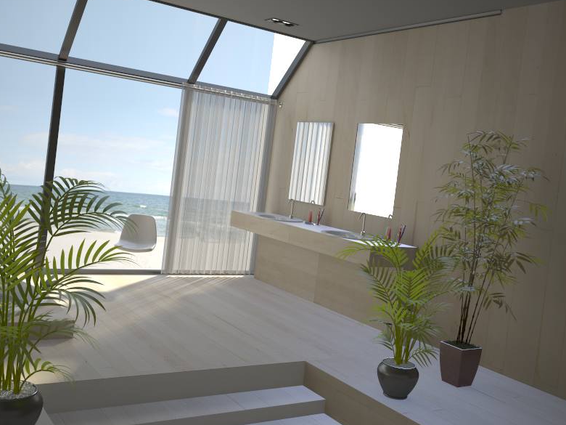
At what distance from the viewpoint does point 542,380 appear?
4499mm

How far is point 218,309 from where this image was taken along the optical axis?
5806 millimetres

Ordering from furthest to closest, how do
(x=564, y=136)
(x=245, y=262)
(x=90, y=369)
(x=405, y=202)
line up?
(x=245, y=262)
(x=405, y=202)
(x=564, y=136)
(x=90, y=369)

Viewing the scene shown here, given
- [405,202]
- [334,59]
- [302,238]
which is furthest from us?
[334,59]

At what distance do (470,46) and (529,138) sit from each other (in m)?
1.00

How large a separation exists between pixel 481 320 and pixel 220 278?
3.22 meters

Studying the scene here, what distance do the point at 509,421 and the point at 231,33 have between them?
14973mm

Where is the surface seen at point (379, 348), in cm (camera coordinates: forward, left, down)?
(511, -77, 107)

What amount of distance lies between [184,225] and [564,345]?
13.6 feet

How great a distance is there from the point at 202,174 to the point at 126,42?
1066cm

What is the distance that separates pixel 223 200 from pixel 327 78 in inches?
70.6

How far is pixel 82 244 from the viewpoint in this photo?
277 centimetres

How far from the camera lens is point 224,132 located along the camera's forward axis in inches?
284

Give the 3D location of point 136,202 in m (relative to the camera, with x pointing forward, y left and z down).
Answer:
(17.01, 3.85, -0.27)

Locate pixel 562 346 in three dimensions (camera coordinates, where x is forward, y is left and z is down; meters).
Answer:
(4.39, -1.90, 0.91)

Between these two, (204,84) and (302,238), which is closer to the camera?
(302,238)

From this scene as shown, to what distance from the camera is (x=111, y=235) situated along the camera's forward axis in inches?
665

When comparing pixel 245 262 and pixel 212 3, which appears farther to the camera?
pixel 245 262

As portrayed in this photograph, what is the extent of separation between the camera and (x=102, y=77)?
1636 centimetres

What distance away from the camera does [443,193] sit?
5352 mm

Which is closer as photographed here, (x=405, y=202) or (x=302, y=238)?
(x=405, y=202)

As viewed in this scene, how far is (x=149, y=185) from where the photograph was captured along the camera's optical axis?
17060mm

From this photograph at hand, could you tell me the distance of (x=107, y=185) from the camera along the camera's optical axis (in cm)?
1671
